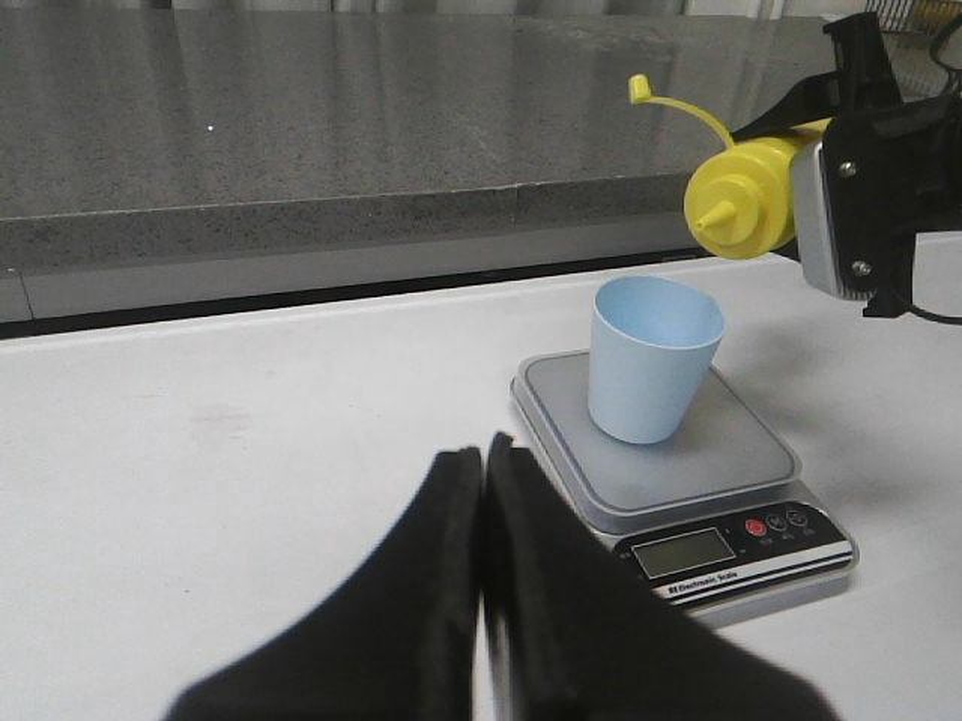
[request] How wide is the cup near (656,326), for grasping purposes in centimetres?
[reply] About 6.8 centimetres
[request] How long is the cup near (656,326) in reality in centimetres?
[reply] About 9.8 centimetres
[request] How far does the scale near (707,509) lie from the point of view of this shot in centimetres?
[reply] About 42.4 centimetres
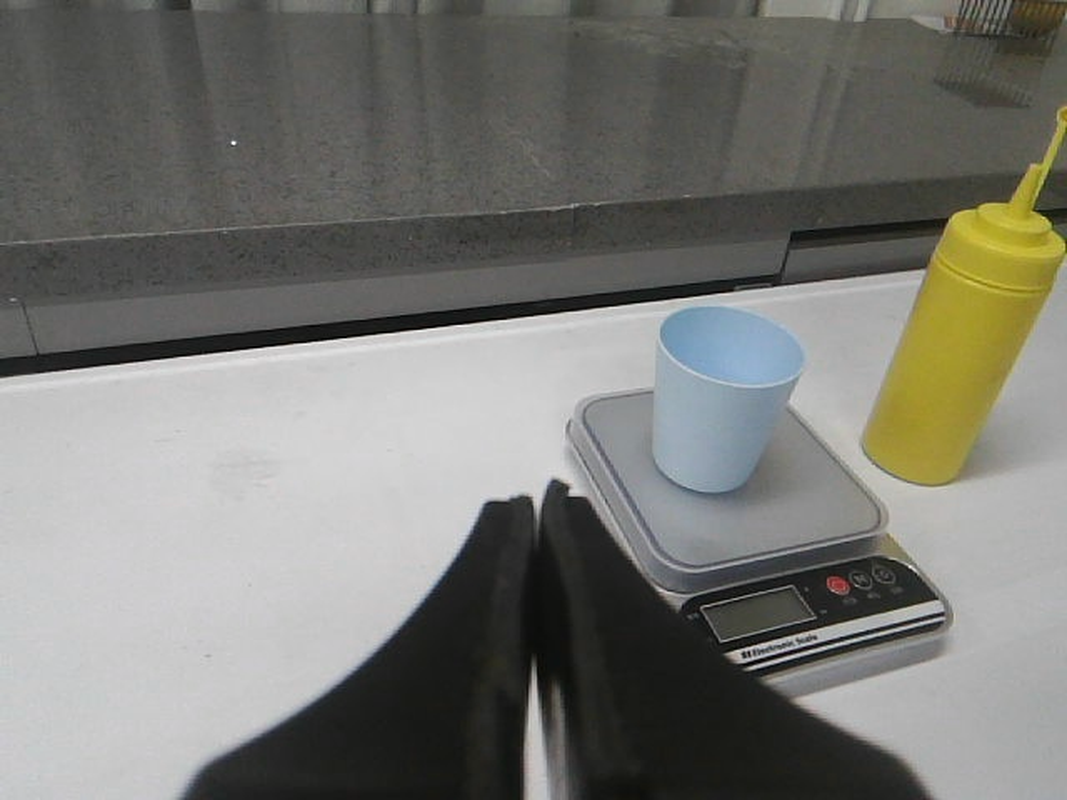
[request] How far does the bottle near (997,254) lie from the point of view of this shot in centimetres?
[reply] About 43.3 centimetres
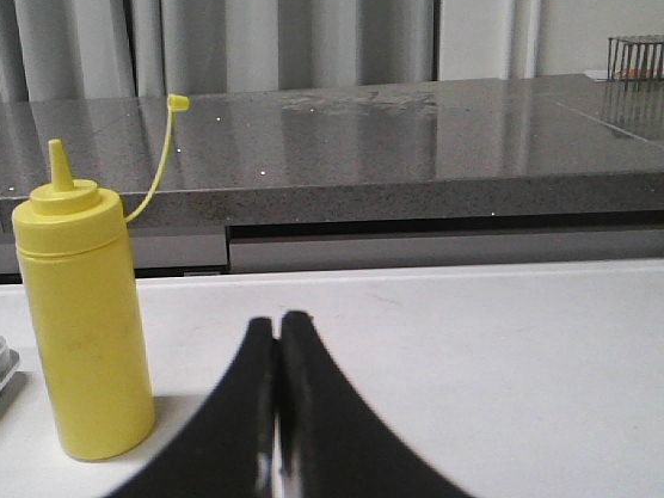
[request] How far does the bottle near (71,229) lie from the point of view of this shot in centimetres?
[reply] About 32.6 centimetres
